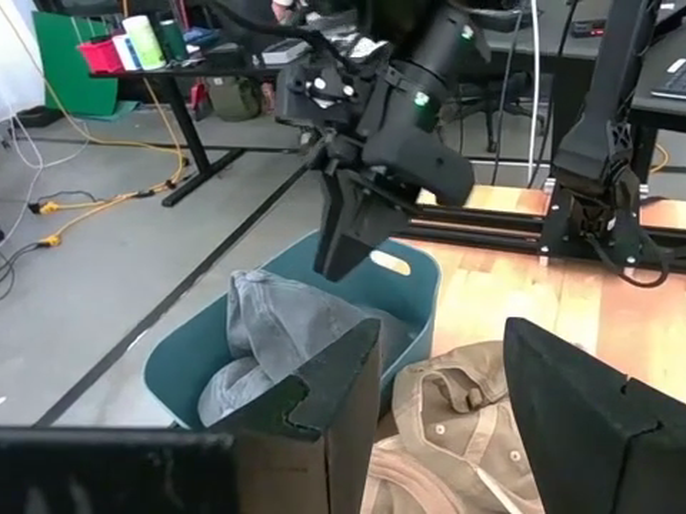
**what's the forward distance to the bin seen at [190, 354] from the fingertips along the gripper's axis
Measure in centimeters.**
27.8 centimeters.

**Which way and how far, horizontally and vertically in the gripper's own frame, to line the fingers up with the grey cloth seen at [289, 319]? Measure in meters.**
Left by 0.098 meters and down by 0.122 meters.

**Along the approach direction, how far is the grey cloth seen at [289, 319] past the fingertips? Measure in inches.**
9.9 inches.

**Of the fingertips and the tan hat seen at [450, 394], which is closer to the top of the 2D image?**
The fingertips.

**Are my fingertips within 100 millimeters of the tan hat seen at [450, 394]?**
Nope.

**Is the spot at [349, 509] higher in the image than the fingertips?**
Nope.

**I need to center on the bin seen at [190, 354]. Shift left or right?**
Left.

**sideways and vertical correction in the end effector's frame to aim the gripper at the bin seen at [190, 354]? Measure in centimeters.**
Left by 20.0 centimeters and down by 17.3 centimeters.

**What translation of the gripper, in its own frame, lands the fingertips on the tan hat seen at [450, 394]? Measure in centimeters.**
Right by 4.4 centimeters, down by 21.3 centimeters and forward by 27.3 centimeters.

